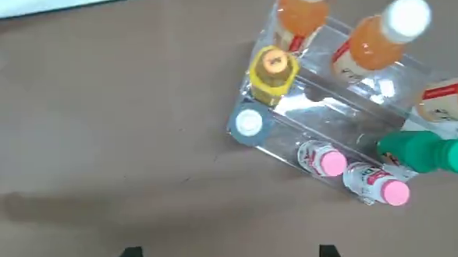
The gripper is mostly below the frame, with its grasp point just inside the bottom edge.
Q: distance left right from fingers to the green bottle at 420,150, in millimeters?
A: Right by 252 mm.
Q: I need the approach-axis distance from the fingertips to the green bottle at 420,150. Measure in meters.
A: 0.28 m.
